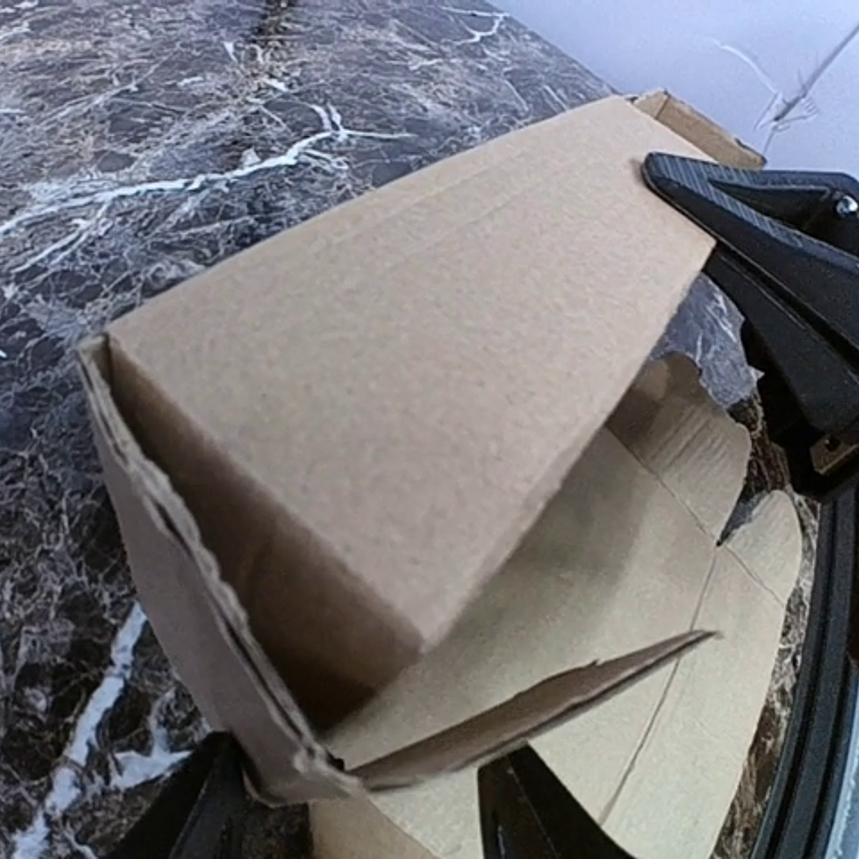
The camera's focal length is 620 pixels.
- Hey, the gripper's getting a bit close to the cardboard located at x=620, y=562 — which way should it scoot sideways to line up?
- right
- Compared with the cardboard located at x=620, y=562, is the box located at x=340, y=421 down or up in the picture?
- up
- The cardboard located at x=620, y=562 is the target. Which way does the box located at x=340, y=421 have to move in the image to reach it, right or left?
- right
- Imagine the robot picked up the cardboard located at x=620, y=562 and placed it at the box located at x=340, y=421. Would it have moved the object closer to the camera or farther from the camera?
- closer
